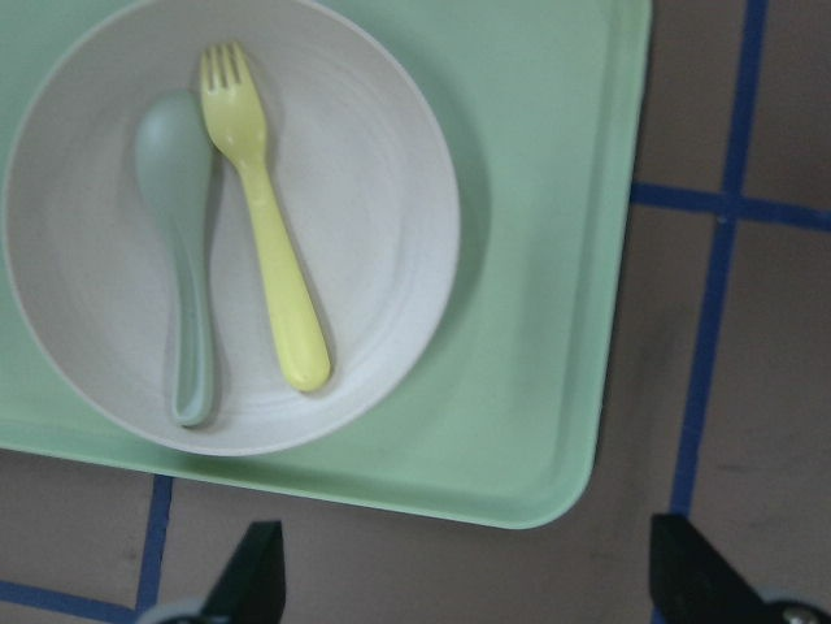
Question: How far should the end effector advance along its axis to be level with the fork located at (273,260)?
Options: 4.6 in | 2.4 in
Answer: 4.6 in

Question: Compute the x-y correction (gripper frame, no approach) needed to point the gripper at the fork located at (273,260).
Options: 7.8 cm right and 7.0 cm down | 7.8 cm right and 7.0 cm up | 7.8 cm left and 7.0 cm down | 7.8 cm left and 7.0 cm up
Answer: 7.8 cm left and 7.0 cm up

